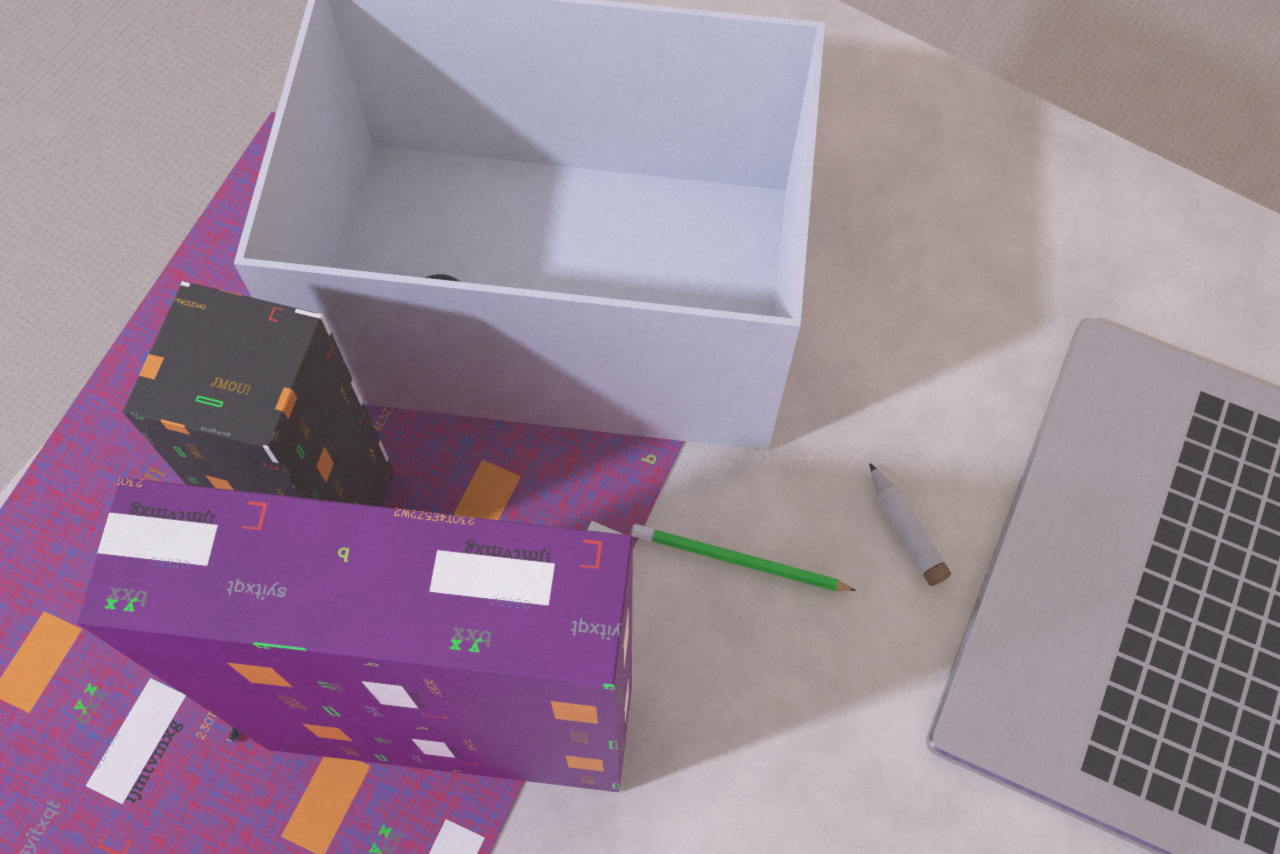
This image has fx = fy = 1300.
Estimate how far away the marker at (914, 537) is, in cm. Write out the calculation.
Physical size ≈ 8.6 cm
Opposite edges: (870, 463), (941, 581)
Size in pixels = √((941 - 870)² + (581 - 463)²) = 138 px
Distance from the camera = focal length × physical size / size in pixels = 1300 × 8.6 / 138 = 81.0 cm
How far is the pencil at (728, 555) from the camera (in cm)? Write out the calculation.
Physical size ≈ 14.1 cm
Opposite edges: (631, 529), (855, 590)
Size in pixels = √((855 - 631)² + (590 - 529)²) = 232 px
Distance from the camera = focal length × physical size / size in pixels = 1300 × 14.1 / 232 = 79.0 cm
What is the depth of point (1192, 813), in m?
0.735
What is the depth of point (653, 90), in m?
0.824
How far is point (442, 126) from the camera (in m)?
0.887
